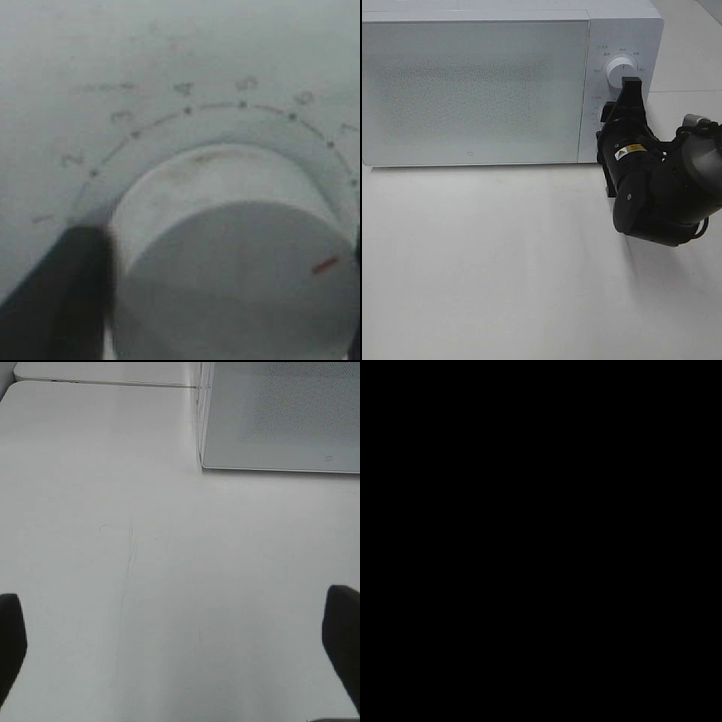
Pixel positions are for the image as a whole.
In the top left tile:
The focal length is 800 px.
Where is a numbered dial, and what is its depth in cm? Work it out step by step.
Location: (224, 341)
Opposite edges: (112, 282), (359, 278)
Size in pixels = sqrt((359 - 112)^2 + (282 - 278)^2) = 247 px
True size: about 3.4 cm
Distance from the camera = focal length * true size / size in pixels = 800 * 3.4 / 247 = 11.0 cm
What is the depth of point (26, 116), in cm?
11.5
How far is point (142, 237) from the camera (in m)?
0.107
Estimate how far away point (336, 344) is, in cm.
11.4
